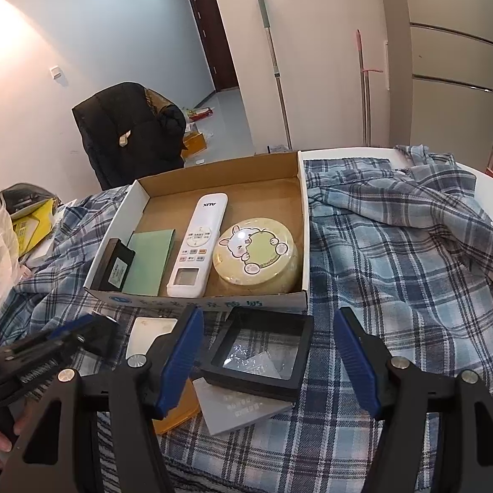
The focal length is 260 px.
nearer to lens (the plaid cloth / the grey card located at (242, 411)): the grey card
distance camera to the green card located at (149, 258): 282 millimeters
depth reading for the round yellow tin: 204 millimeters
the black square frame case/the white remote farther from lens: the white remote
